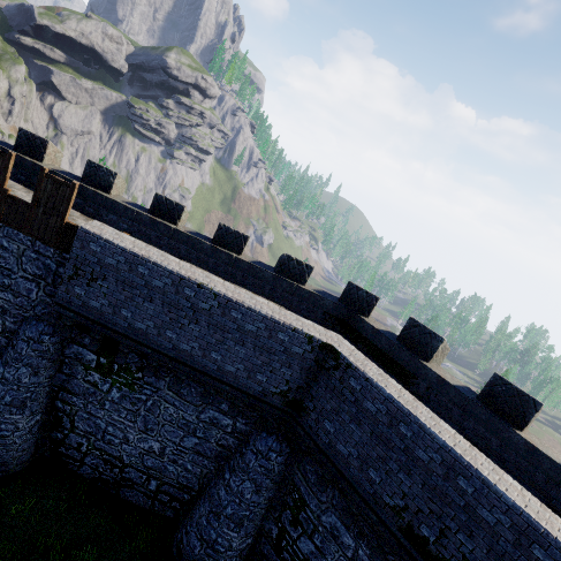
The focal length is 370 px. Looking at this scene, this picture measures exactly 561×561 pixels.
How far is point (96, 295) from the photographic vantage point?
424 inches

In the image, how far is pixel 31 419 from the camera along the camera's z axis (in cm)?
1172

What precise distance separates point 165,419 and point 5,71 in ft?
277

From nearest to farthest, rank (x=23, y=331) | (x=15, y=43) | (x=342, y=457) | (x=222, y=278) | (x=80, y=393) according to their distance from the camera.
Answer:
(x=342, y=457)
(x=23, y=331)
(x=80, y=393)
(x=222, y=278)
(x=15, y=43)

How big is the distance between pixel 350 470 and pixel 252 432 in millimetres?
3435

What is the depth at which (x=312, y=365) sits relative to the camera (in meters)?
11.2

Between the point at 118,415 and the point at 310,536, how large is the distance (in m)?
7.09

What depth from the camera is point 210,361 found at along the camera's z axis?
37.0 ft

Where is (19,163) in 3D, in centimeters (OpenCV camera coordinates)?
(-1038, -465, 1343)

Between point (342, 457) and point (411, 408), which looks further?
point (342, 457)

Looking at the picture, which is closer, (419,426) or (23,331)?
(419,426)

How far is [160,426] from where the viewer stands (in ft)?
41.4

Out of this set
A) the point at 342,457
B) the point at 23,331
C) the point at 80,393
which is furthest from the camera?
the point at 80,393

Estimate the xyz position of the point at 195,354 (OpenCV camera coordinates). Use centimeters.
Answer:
(-263, 223, 1123)

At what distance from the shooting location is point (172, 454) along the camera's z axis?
12.9 m

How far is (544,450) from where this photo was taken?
11.3 m

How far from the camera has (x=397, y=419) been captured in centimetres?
965

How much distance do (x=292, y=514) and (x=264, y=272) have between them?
8.06 meters

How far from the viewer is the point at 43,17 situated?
68.8 meters

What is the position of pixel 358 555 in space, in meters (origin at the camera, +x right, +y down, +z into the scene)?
(2.01, 7.24, 10.56)

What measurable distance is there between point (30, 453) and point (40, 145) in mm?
11328

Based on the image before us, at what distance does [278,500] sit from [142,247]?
9138 millimetres

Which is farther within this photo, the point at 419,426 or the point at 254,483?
the point at 254,483
